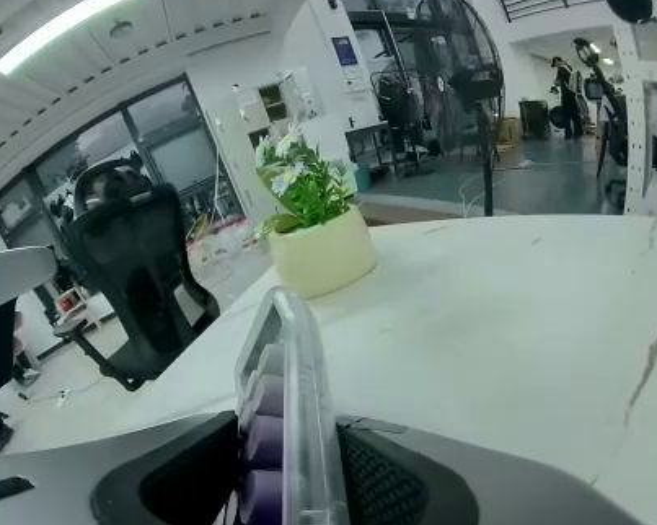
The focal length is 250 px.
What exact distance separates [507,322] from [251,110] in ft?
9.798

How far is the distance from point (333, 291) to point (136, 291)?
2.433 ft

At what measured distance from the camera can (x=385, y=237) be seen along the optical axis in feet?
1.199

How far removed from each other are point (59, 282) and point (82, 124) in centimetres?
222.8

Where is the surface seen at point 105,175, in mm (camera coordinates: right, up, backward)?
(-659, 292, -557)

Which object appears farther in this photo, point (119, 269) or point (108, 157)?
point (108, 157)

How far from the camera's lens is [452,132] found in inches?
131.28

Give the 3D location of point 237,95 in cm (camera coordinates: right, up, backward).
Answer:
(-91.0, 183.6, -232.6)

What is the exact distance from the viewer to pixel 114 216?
56.3 centimetres

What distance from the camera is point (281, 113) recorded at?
103.27 inches

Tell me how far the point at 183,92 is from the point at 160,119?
1.545 feet

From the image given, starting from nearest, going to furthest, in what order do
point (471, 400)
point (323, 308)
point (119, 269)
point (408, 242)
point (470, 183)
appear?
point (471, 400) < point (323, 308) < point (408, 242) < point (119, 269) < point (470, 183)

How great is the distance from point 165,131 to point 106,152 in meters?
0.828

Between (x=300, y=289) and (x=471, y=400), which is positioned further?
(x=300, y=289)

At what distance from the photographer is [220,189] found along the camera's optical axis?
3125 mm

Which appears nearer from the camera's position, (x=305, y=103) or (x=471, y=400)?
(x=471, y=400)

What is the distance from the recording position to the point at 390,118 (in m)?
3.429

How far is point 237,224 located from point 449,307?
284.3 centimetres

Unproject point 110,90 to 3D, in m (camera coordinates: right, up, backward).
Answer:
(-2.436, 2.167, -1.962)

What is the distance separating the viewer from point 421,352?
0.533ft

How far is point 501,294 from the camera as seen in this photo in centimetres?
19.0

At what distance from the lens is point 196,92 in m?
2.487

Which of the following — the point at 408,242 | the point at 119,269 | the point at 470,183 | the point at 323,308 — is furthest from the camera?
the point at 470,183
